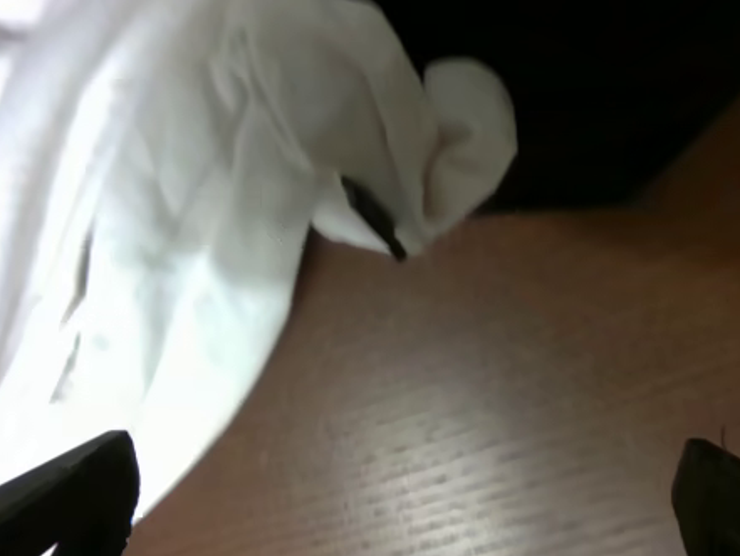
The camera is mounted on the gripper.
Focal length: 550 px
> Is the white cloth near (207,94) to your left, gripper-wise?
yes
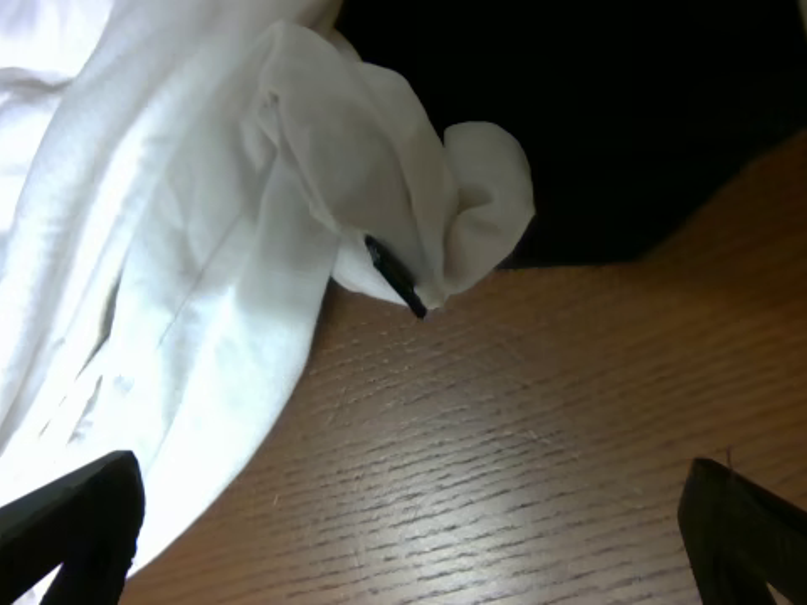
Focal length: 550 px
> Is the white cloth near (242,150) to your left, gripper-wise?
yes
